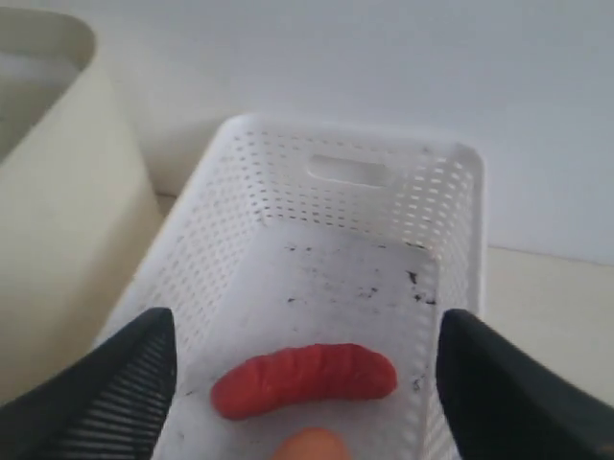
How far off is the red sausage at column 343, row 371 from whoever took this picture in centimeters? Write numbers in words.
twenty-four centimetres

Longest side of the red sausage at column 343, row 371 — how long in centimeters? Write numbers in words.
nine centimetres

